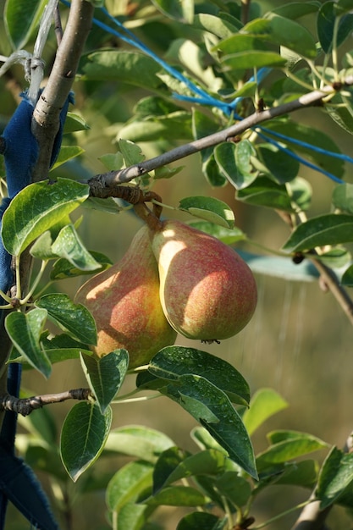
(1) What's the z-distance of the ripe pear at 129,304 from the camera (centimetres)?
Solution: 79.5
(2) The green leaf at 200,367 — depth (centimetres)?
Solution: 80.4
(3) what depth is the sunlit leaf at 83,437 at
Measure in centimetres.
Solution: 77.7
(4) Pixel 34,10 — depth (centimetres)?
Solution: 74.4
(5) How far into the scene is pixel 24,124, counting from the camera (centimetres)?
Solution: 78.5
